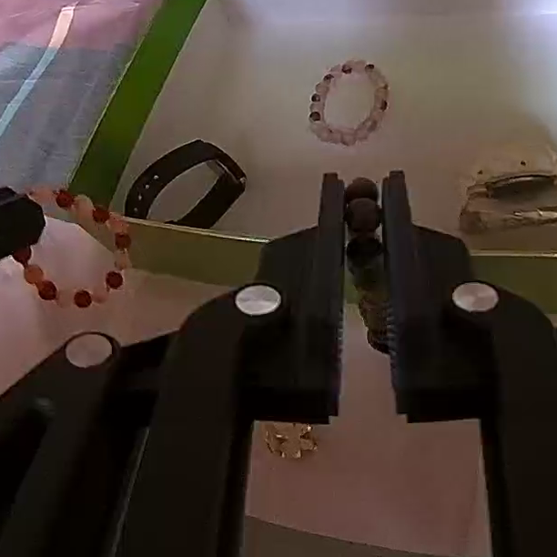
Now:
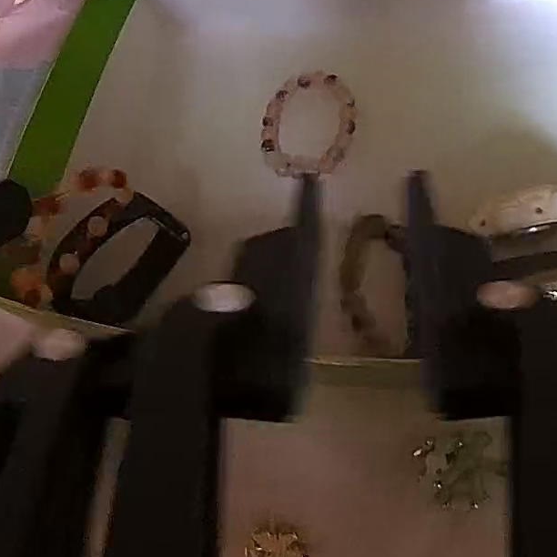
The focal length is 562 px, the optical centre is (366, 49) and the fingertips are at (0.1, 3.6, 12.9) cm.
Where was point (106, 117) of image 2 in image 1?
[180, 87]
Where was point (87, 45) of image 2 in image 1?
[166, 30]
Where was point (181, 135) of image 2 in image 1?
[244, 102]
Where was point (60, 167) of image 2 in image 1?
[137, 128]
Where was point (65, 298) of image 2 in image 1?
[140, 220]
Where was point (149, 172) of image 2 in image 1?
[215, 128]
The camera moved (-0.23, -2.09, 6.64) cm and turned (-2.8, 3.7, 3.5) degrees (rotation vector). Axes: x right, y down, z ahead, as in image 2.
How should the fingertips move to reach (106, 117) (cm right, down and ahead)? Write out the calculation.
Match in image 1: (180, 87)
Lens distortion: too large to triangulate
Depth by eye ≈ 27.8 cm
Right of the camera ≈ -14.0 cm
Down from the camera ≈ 3.7 cm
From the fingertips = (right, down, depth) - fingertips = (-14.0, 3.7, 27.8) - (0.1, 3.6, 12.9) = (-14.1, 0.1, 14.9) cm
Between the fingers? no
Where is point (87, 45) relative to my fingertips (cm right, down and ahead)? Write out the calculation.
Match in image 1: (166, 30)
Lens distortion: too large to triangulate
Depth by eye ≈ 26.9 cm
Right of the camera ≈ -14.6 cm
Down from the camera ≈ -0.2 cm
From the fingertips = (right, down, depth) - fingertips = (-14.6, -0.2, 26.9) - (0.1, 3.6, 12.9) = (-14.7, -3.8, 14.0) cm
Between the fingers? no
